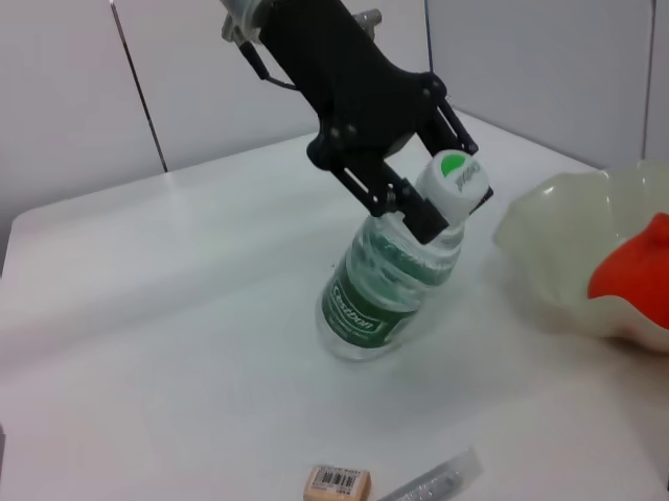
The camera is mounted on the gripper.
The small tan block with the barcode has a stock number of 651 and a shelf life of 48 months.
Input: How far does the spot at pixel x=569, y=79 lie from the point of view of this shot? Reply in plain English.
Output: 65.6 centimeters.
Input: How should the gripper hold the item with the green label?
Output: Grip it firmly but gently around the neck just below the cap, without squeezing hard enough to crush the plastic.
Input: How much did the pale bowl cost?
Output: I can't tell the bowl's price from the photo.
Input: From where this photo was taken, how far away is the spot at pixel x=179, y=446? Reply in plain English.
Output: Depth: 39.6 centimeters.
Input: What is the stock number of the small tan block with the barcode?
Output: The stock number of the small tan block is 651.
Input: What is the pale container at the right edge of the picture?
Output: A bowl.
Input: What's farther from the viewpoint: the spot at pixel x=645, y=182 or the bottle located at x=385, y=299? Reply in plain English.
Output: It's the spot at pixel x=645, y=182.
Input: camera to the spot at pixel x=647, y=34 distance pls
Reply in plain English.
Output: 54.8 centimeters from the camera.
